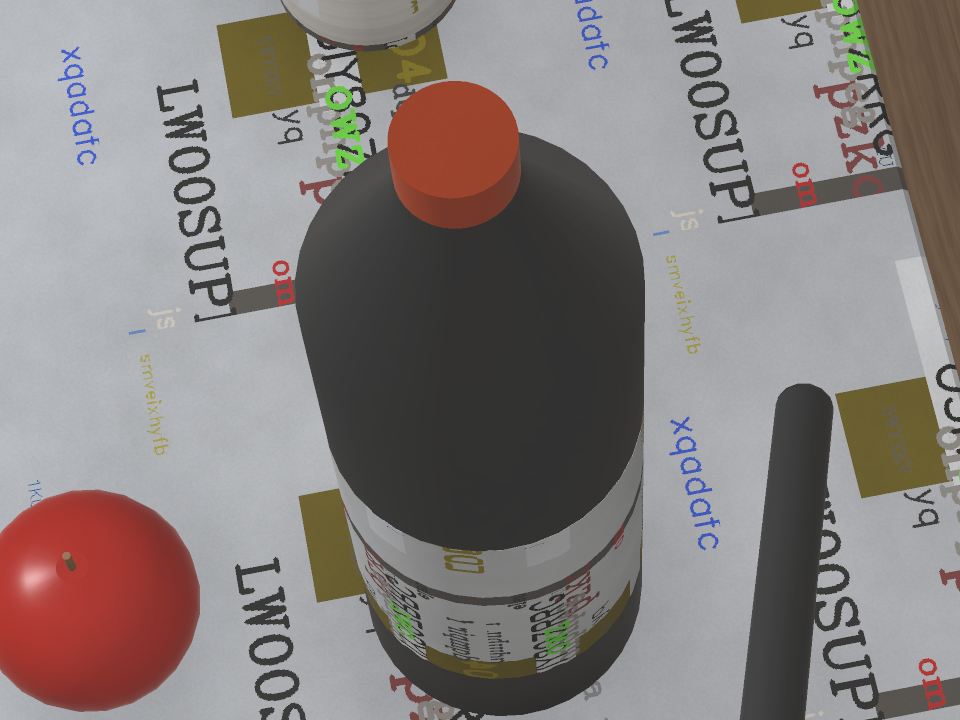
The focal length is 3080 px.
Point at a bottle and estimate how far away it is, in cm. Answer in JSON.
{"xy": [483, 401], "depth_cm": 74.5}
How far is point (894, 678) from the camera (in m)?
0.967
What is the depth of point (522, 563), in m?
0.838
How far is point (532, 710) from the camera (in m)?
0.966
